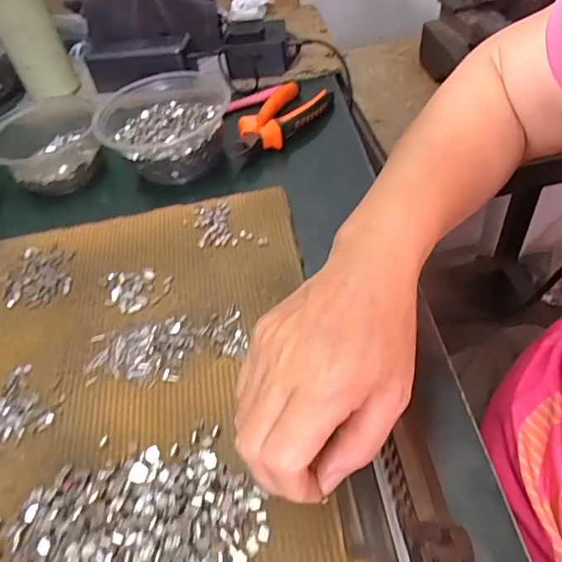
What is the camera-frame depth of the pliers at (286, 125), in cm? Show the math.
Edges: (242, 154), (323, 88)
True size across the line of sight: about 11.5 cm
Apparent size = sqrt((323 - 242)^2 + (154 - 88)^2) = 104 px
Focal length: about 490 px
Depth = focal length * true size / apparent size = 490 * 11.5 / 104 = 54.2 cm
